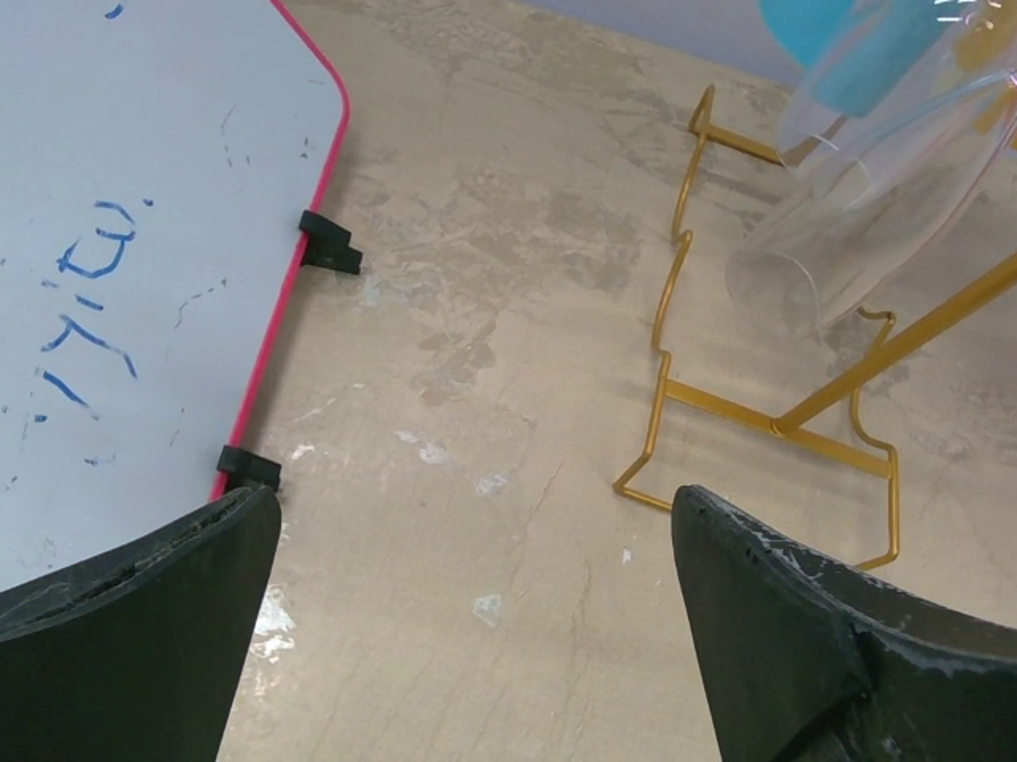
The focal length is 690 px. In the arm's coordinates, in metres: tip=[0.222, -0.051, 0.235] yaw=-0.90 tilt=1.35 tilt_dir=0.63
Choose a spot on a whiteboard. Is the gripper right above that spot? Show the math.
Whiteboard: pixel (83, 146)
Going straight down, the gripper lands at: (407, 657)
Error right in the picture ≈ -0.163 m
Error up in the picture ≈ 0.184 m
Picture right, in the arm's axes = (cos(yaw), sin(yaw)) = (cos(-0.90), sin(-0.90)) = (0.622, -0.783)
Picture up, in the arm's axes = (-sin(yaw), cos(yaw)) = (0.783, 0.622)
Move = error right × picture right + error up × picture up = -0.163 × (0.622, -0.783) + 0.184 × (0.783, 0.622) = (0.043, 0.242) m
New position = tip + move = (0.222, -0.051) + (0.043, 0.242) = (0.265, 0.191) m
Distance to move = √(0.043² + 0.242²) = 0.246 m
Lined up (within 0.02 m)? 0.246 ≥ 0.02, so no
